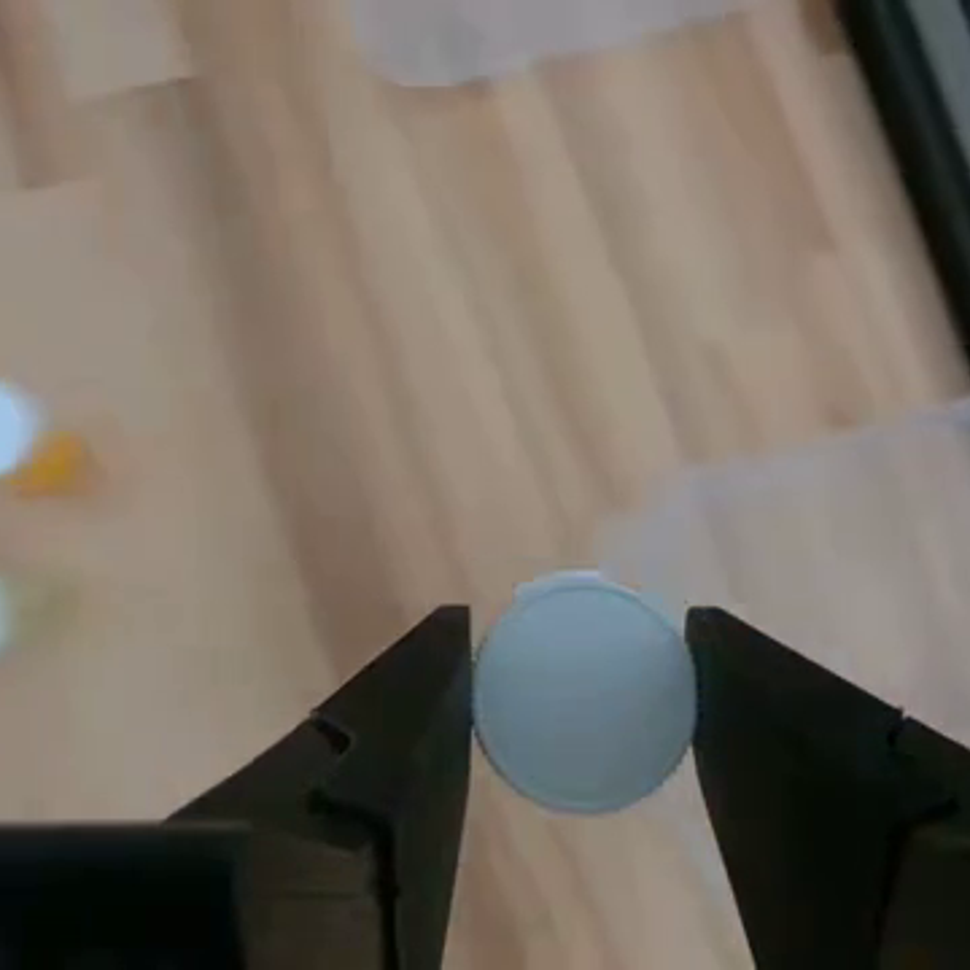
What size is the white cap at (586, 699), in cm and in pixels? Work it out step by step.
Real size ≈ 2.6 cm
Endpoints: (491, 628), (675, 765)
Size in the image = √((675 − 491)² + (765 − 628)²) = 229 px
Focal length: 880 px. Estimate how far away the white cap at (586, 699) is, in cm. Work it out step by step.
Depth = focal length × real size / size in the image = 880 × 2.6 / 229 = 10.0 cm
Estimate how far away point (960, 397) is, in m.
0.352
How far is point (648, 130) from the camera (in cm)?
33.2
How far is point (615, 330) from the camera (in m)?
0.321
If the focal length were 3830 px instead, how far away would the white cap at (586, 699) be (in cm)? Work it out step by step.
Depth = focal length × real size / size in the image = 3830 × 2.6 / 229 = 43.5 cm
